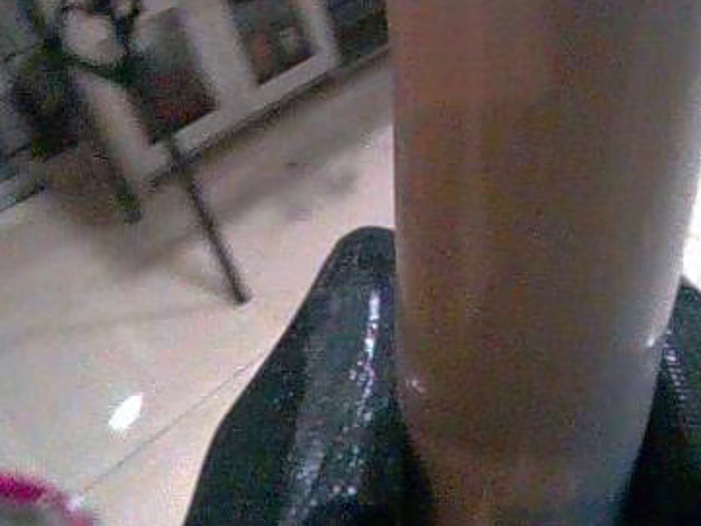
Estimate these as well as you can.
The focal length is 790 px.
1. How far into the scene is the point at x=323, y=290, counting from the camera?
7.8 cm
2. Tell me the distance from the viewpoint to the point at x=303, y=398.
6.3 cm
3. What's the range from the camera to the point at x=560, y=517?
6.1 cm
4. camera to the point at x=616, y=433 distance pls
5.7 cm
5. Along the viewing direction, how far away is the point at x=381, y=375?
6.3 cm
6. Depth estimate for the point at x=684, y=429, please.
5.9 cm
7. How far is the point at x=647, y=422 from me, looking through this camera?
6.1 cm
